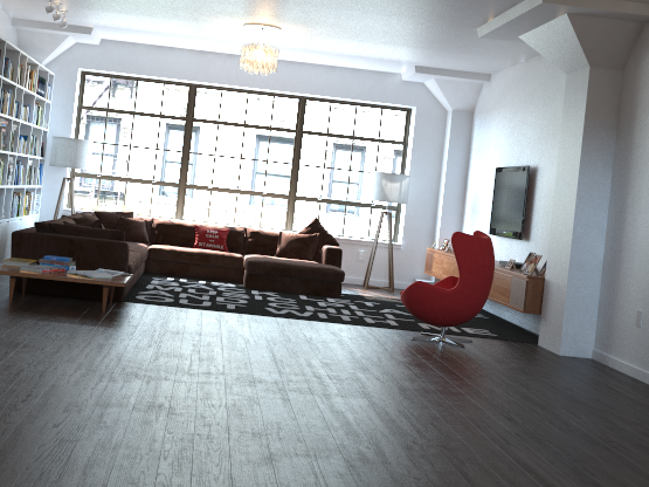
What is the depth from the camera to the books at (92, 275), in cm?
889.1
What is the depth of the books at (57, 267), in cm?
927.7
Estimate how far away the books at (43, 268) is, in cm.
887.1
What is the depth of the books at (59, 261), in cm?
928.1
